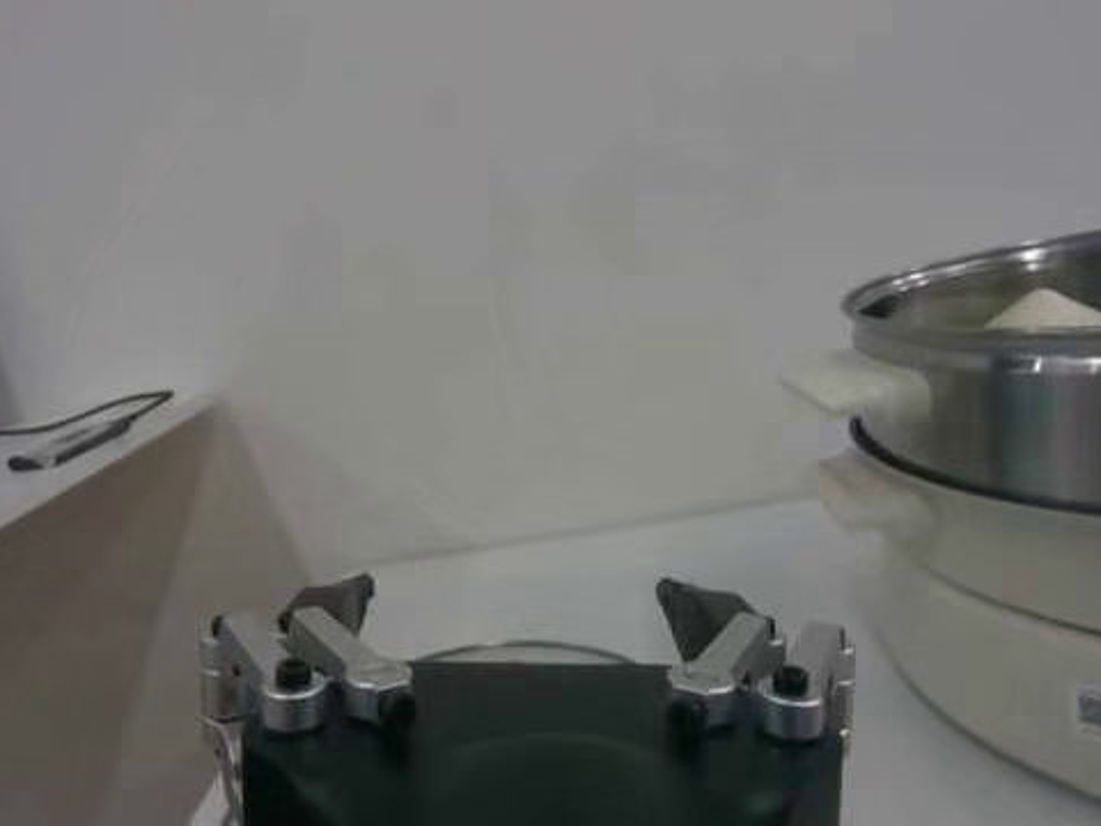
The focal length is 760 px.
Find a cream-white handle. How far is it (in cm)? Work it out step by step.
Pixel: (859, 386)
Edges: (783, 379), (927, 391)
Size in the image = √((927 − 783)² + (391 − 379)²) = 144 px
Actual size ≈ 7.4 cm
Distance = focal length × actual size / size in the image = 760 × 7.4 / 144 = 39.1 cm
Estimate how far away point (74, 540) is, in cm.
77.8
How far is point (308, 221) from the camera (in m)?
0.682
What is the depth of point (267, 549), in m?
0.763
